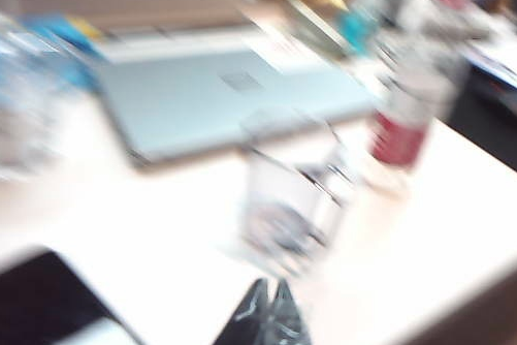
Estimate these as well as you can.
What is the depth gap between the gripper fingertips and the bottle at (410, 107), along the approach direction only (millimeters)? 324
What is the depth gap between the gripper fingertips and the mug at (287, 207), along the approach direction only (millimeters)? 219
What's the horizontal offset of the bottle at (410, 107) from the tool tip in this view (millimeters)? right 95
